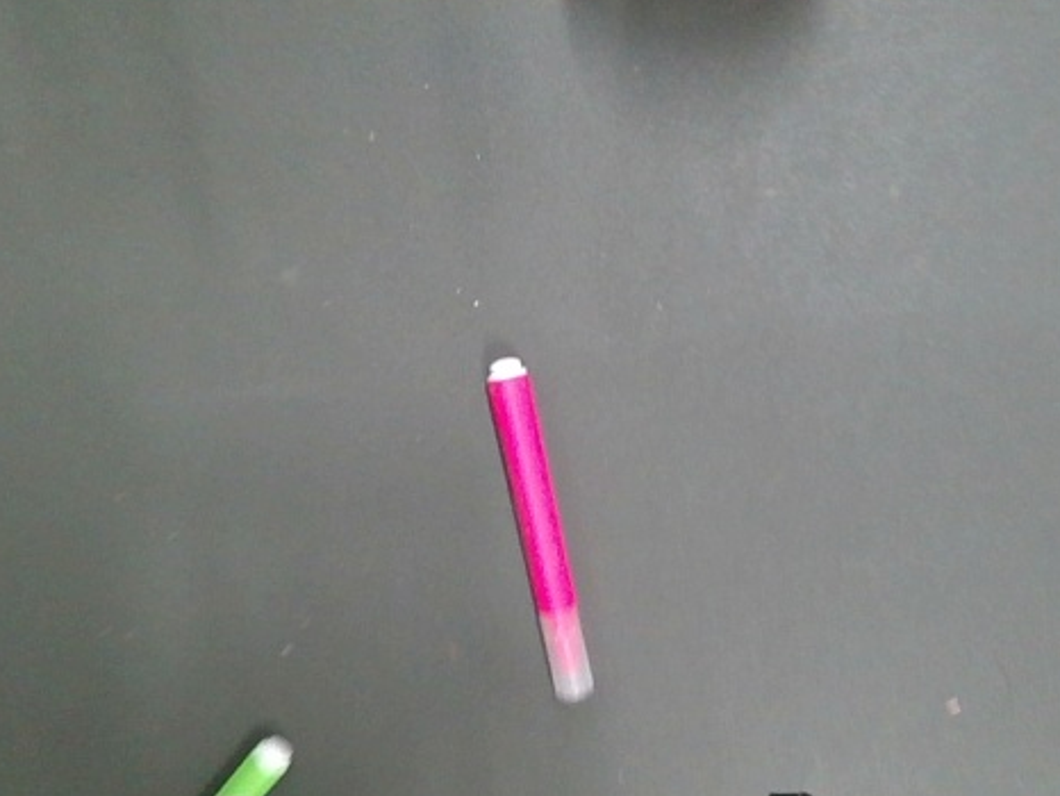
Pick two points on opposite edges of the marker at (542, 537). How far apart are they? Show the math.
Physical size ≈ 13.7 cm
Opposite edges: (503, 361), (579, 698)
Size in pixels = √((579 − 503)² + (698 − 361)²) = 345 px
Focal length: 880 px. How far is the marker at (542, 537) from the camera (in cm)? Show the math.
Distance from the camera = focal length × physical size / size in pixels = 880 × 13.7 / 345 = 34.9 cm
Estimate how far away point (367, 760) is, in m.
0.367
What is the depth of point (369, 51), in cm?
31.7
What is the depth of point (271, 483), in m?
0.348
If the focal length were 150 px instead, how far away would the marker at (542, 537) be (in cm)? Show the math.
Distance from the camera = focal length × physical size / size in pixels = 150 × 13.7 / 345 = 6.0 cm
